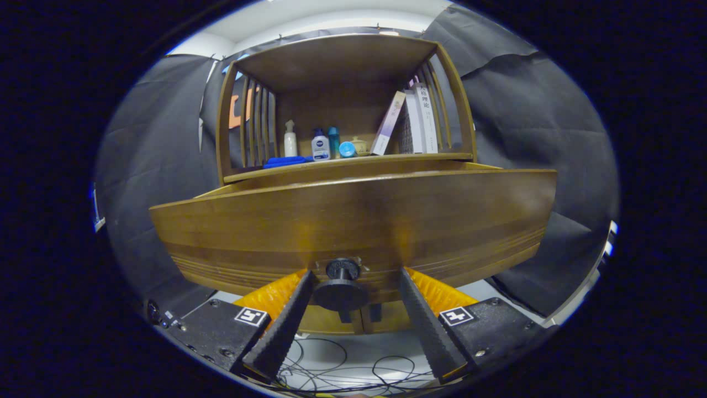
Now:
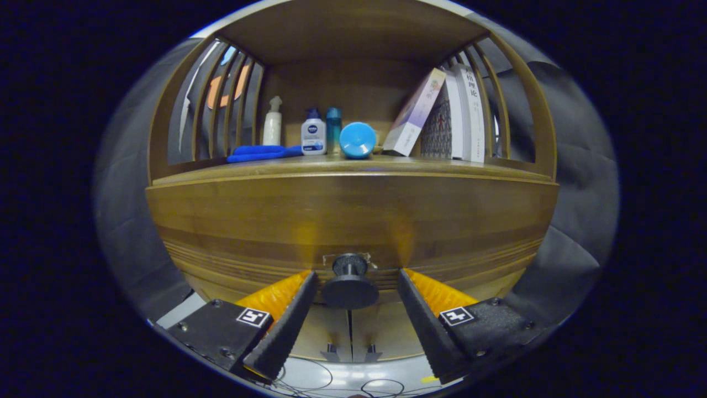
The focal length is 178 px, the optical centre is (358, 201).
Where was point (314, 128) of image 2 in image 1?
[320, 143]
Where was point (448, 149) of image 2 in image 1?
[411, 148]
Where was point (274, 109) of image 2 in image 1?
[289, 130]
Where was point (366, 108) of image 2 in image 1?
[356, 124]
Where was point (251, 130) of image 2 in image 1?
[273, 146]
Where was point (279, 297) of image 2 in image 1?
moved
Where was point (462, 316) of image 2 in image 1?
on the gripper
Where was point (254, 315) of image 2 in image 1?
on the gripper
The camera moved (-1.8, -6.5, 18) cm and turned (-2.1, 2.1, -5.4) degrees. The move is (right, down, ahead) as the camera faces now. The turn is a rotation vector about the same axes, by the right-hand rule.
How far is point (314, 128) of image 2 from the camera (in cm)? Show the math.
In image 1: (320, 143)
Lens distortion: too large to triangulate
Depth by eye ≈ 36.9 cm
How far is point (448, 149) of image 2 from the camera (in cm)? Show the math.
In image 1: (411, 148)
Lens distortion: too large to triangulate
Depth by eye ≈ 29.0 cm
